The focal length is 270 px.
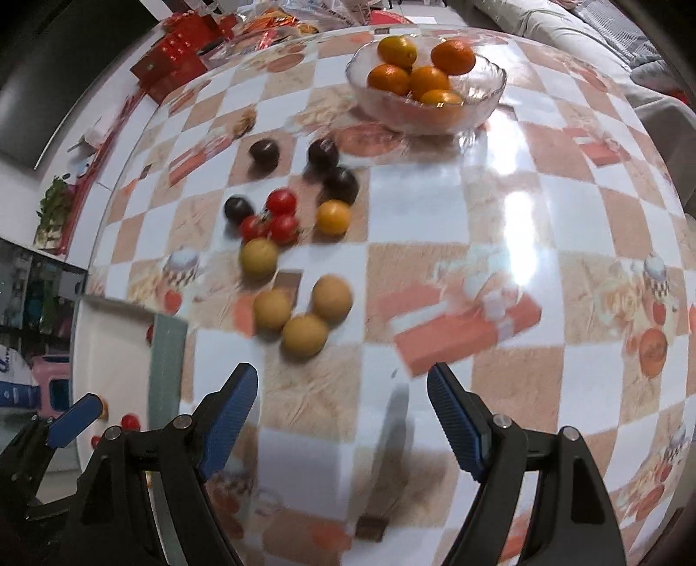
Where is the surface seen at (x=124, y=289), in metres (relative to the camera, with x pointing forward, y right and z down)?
(0.233, -0.250, -0.009)

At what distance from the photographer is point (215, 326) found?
7.41 inches

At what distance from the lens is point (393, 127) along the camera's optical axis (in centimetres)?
16.8

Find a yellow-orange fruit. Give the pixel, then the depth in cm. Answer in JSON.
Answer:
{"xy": [332, 217], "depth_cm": 16.3}

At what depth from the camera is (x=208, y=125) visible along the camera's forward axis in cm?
25.5

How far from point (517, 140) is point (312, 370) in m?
0.240

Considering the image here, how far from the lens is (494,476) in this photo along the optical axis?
4.8cm

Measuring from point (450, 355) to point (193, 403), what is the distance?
19.2 cm

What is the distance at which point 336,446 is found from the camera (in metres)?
0.149

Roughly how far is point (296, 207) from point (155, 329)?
140mm

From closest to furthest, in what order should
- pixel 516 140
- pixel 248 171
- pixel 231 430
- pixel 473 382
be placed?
pixel 231 430 → pixel 473 382 → pixel 516 140 → pixel 248 171

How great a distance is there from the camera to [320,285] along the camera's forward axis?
152mm

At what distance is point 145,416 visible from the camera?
0.186m

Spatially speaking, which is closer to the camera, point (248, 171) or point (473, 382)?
point (473, 382)

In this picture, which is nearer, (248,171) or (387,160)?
(387,160)

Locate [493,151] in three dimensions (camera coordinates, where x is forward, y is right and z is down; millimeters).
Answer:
(162, 118, -113)

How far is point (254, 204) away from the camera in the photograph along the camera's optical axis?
0.666ft

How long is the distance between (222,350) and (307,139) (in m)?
0.190
